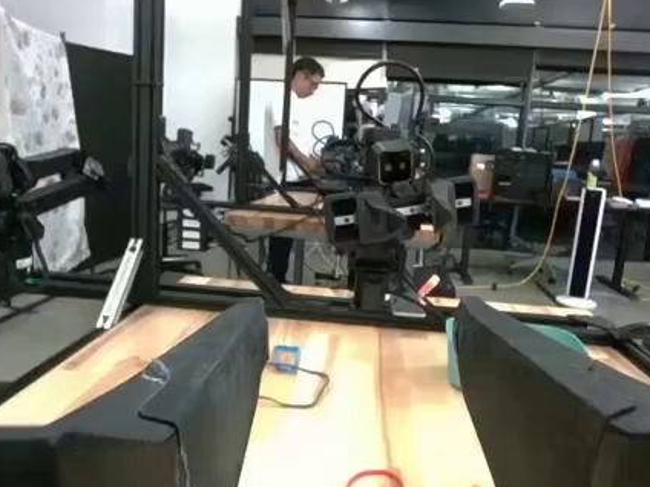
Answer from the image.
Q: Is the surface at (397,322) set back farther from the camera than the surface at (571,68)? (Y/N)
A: N
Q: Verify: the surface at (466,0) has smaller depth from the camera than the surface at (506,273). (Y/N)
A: Y
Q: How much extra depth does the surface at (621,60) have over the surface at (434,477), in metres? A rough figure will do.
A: 3.1
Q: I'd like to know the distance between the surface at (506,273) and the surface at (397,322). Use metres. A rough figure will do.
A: 3.4
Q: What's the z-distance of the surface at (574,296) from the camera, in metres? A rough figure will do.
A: 3.5
